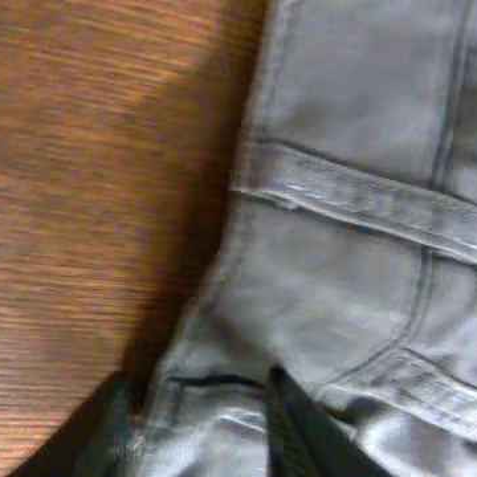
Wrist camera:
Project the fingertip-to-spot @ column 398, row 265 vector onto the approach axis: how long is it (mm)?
21
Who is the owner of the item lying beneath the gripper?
The photo cannot tell.
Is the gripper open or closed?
It is open.
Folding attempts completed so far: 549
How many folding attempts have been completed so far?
549 attempts.
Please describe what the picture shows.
The picture shows a grey fabric item with stitched seams lying on a brown wood-grain surface, with dark gripper fingers at the bottom edge.
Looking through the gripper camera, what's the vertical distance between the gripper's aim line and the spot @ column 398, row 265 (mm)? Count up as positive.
+20
